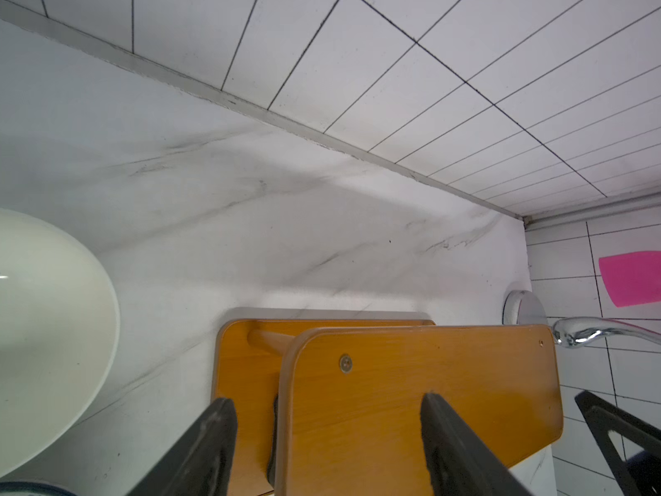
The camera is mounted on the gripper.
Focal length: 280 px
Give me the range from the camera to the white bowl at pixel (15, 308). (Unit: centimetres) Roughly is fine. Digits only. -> 18
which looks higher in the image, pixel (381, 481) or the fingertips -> the fingertips
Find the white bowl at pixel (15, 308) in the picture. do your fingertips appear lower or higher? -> lower
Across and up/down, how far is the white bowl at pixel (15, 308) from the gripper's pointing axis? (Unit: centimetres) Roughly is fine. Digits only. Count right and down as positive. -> (-19, 2)
